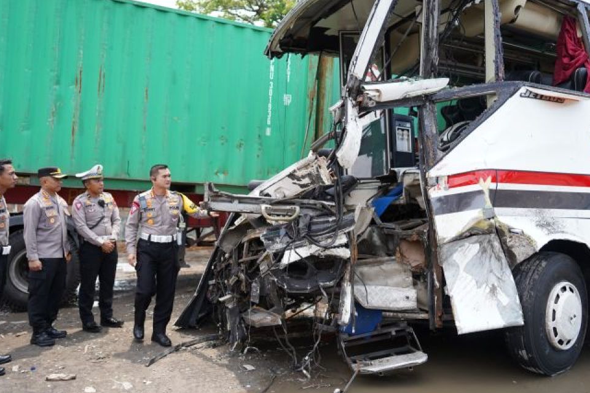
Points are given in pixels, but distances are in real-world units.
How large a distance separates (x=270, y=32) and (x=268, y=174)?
189cm

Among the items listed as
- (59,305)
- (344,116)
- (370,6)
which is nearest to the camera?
(344,116)

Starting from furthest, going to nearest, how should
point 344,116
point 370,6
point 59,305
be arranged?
1. point 59,305
2. point 370,6
3. point 344,116

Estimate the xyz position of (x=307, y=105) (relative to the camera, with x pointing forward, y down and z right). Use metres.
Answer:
(7.23, -1.24, 0.17)

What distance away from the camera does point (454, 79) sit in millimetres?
4983

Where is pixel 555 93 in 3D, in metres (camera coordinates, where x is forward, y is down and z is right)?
(3.75, -0.73, 1.86)

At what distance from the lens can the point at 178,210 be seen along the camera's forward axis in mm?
4824

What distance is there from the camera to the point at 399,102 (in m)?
3.62

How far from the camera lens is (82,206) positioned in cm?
520

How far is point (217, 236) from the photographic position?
5889 millimetres

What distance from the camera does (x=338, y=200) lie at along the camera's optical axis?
380 centimetres

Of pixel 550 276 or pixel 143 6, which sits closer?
pixel 550 276

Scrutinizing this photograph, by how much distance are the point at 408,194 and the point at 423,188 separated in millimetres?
398

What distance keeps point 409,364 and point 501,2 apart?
269 cm

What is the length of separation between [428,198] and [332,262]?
31.4 inches

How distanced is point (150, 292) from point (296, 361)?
1477mm

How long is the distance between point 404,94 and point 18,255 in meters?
4.46

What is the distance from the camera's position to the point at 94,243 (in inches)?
204

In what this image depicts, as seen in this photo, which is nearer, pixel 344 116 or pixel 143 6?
pixel 344 116

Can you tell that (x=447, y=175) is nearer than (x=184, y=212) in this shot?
Yes

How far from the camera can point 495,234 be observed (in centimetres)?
350

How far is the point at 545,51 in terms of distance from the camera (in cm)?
488

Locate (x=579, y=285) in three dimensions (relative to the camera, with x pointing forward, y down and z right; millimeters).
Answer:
(3877, 650, 2082)
